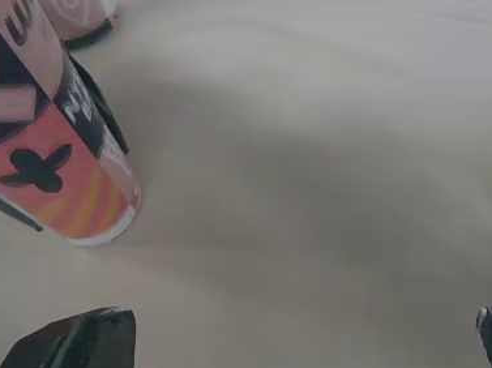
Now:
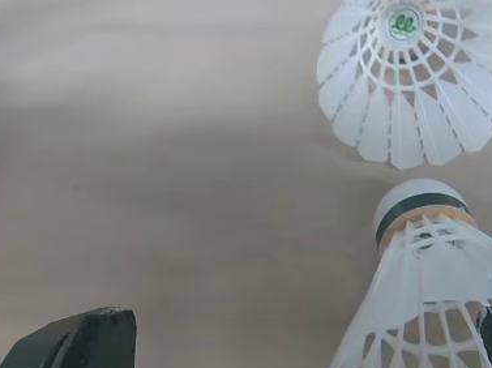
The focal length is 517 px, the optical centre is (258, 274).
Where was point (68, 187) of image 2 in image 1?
[237, 169]
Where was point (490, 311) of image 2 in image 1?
on the gripper
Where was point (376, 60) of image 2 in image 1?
out of view
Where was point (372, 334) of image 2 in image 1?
out of view
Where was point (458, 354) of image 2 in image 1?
out of view
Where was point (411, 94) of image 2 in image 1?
out of view
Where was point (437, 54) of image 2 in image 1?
out of view
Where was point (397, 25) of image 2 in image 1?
out of view
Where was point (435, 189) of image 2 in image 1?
out of view
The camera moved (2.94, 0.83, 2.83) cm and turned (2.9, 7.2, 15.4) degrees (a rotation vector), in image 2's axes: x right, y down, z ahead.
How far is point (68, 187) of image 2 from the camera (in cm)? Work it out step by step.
In image 1: (237, 169)
Lens distortion: small
Corrected for the turn = (237, 169) rotated by (-2.9, -7.2, -15.4) degrees = (148, 212)
Shift in x = 148 - 68 = 80 px
Pixels from centre = 148 - 258 = -110 px
Depth = (focal length * move right - pixels from centre * move ahead) / shift = (517 * 2.94 - (-110) * 2.83) / 80 = (1519.98 - (-311.3)) / 80 = 1831.28 / 80 = 22.9 cm
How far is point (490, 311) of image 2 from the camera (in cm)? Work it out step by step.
In image 1: it moves with the camera, so can't triangulate
Estimated depth ~ 9.9 cm
